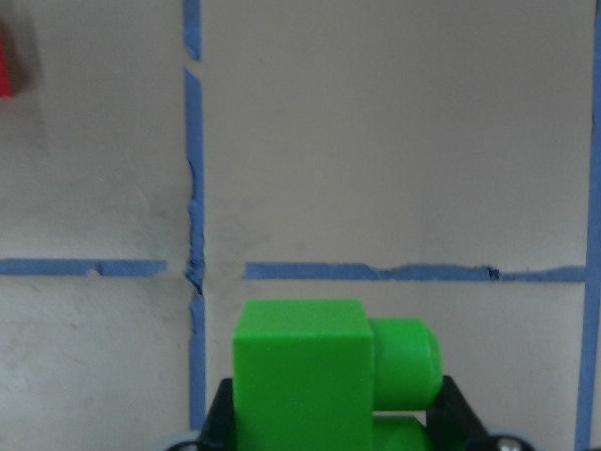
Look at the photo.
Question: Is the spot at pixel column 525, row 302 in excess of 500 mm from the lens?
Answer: nope

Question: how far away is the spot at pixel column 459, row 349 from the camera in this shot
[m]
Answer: Looks like 0.285 m.

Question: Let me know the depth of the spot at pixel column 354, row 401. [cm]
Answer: About 12.7 cm from the camera.

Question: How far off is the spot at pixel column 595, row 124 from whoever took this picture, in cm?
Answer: Roughly 27.6 cm from the viewpoint.

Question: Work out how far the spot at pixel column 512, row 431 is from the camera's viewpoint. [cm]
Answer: Close to 28.9 cm.

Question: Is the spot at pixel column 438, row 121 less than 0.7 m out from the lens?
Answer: yep

